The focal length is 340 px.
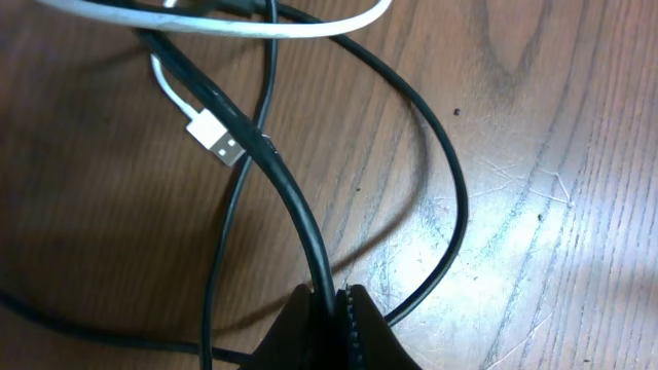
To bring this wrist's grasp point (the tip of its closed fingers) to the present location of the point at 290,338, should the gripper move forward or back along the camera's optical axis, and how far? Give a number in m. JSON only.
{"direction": "back", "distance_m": 0.031}

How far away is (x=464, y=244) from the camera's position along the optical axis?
0.168 m

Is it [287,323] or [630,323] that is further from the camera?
[630,323]

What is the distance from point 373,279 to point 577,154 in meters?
0.127

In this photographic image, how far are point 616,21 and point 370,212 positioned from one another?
17.1 cm

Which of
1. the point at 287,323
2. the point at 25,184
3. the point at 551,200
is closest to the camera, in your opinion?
the point at 287,323

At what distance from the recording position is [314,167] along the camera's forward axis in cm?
16.2

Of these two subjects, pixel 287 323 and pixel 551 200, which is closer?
pixel 287 323

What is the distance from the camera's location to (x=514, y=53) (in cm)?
17.4

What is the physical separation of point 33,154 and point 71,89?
0.111ft

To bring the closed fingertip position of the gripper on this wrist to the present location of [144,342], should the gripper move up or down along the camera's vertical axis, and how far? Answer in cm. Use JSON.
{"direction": "down", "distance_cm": 3.8}

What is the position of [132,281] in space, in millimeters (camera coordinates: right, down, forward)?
(-92, 44, 153)

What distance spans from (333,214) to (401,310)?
57 millimetres

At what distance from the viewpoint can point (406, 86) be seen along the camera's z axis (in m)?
0.165

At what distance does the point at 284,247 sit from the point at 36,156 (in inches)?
4.71

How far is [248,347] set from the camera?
0.157 meters

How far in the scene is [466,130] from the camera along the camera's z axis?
16.9 centimetres

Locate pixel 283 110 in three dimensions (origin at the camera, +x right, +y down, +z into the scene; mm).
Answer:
(-23, -36, 161)

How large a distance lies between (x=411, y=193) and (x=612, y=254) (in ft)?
0.375

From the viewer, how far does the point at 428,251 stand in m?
0.166

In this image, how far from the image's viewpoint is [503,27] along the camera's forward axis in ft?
0.569

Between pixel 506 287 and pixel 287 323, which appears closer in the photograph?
pixel 287 323

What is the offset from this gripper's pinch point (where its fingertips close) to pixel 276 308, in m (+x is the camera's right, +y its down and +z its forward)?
(-0.025, 0.025, 0.064)

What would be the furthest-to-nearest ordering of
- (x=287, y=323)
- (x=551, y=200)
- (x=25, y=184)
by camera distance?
(x=551, y=200), (x=25, y=184), (x=287, y=323)

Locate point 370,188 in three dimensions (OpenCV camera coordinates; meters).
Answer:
(0.019, 0.002, 0.164)

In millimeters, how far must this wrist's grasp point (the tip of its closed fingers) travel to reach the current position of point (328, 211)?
70

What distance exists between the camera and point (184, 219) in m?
0.156
